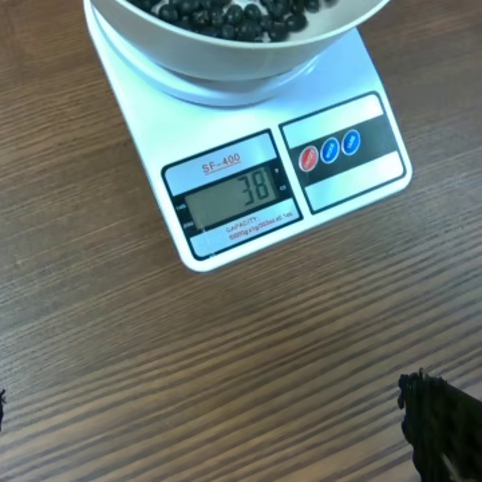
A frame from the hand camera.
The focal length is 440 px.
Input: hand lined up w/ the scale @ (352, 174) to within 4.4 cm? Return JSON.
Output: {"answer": false}
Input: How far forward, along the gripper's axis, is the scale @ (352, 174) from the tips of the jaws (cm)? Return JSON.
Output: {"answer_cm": 17.7}
